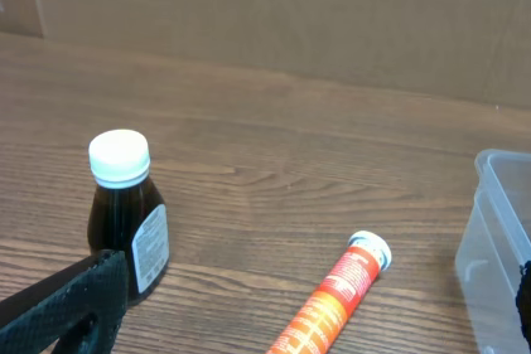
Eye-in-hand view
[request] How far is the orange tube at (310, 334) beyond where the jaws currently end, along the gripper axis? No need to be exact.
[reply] Still 0.08 metres.
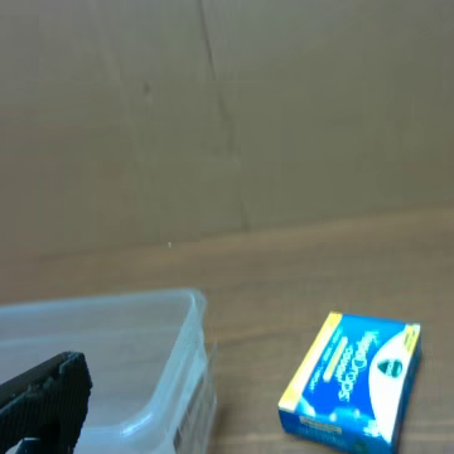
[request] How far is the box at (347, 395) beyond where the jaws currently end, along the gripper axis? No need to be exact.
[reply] Still 0.14 metres.
